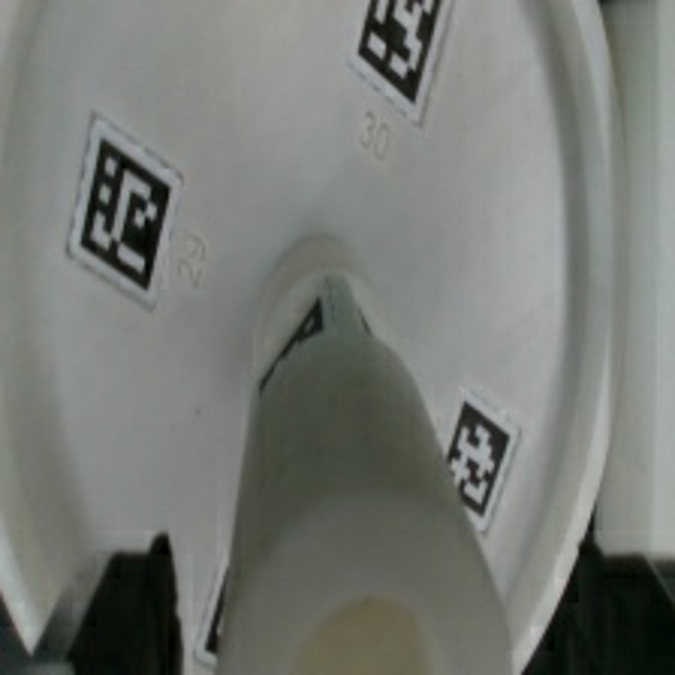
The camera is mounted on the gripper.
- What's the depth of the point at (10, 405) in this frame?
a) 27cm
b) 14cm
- b) 14cm
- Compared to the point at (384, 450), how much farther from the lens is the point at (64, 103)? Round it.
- 6cm
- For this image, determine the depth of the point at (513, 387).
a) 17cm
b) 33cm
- a) 17cm
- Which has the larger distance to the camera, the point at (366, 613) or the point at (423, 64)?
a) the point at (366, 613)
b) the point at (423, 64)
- b) the point at (423, 64)
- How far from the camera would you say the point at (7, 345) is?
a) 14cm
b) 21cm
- a) 14cm
